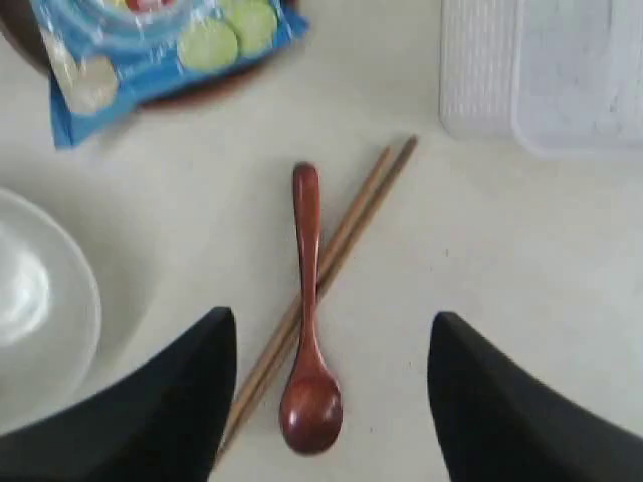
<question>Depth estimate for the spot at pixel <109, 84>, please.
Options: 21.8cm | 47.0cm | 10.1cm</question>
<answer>21.8cm</answer>
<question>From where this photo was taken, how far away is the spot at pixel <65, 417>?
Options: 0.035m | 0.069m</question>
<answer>0.069m</answer>
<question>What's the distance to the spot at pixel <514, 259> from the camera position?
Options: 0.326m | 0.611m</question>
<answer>0.326m</answer>
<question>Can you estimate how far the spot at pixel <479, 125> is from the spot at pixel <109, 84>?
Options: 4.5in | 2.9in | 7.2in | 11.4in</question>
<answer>7.2in</answer>
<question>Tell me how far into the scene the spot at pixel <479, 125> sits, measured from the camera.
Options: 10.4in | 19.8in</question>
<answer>10.4in</answer>
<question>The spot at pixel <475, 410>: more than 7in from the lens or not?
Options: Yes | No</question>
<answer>No</answer>
